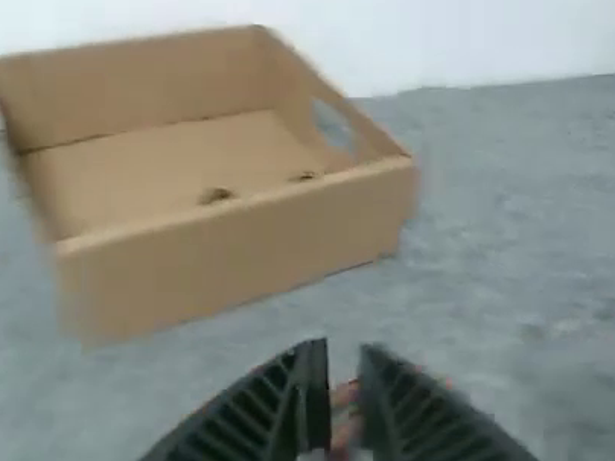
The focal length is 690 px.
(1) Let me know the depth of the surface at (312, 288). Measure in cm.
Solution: 38.5cm.
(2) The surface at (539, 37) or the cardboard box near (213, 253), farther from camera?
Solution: The surface at (539, 37).
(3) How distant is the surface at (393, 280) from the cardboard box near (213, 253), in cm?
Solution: 11.2cm.
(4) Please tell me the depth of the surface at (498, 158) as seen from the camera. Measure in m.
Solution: 0.506m.
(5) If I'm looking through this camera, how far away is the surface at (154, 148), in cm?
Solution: 47.7cm.
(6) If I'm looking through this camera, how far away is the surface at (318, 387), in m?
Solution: 0.114m.
